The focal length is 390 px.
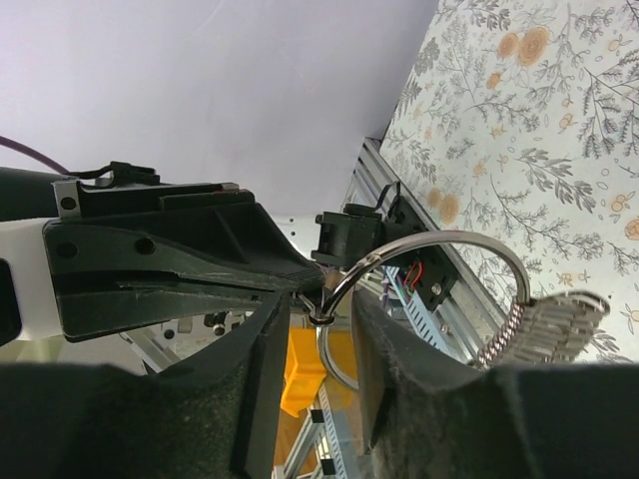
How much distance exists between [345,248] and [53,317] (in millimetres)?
345

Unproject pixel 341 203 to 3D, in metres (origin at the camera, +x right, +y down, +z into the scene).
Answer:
(0.042, -0.090, 0.865)

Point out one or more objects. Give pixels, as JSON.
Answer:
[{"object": "keyring", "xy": [449, 240]}]

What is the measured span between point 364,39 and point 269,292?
0.634m

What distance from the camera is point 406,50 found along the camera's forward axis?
69.1 centimetres

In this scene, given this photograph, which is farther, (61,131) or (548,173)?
(61,131)

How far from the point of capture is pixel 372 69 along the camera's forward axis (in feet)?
2.302

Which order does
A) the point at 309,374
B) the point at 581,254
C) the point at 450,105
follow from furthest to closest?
the point at 309,374, the point at 450,105, the point at 581,254

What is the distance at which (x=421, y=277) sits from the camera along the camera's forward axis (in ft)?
1.773

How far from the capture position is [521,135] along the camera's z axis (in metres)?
0.413

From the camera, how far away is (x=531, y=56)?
0.412 meters

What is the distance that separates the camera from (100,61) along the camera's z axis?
61.0 cm

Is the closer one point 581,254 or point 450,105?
point 581,254

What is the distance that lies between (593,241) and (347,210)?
0.267m

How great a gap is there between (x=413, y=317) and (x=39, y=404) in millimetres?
555

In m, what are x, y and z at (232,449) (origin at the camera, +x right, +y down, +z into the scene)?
(-0.015, 0.033, 0.063)

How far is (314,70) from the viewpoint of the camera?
0.684 meters

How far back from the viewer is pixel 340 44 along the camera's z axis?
66.5 cm
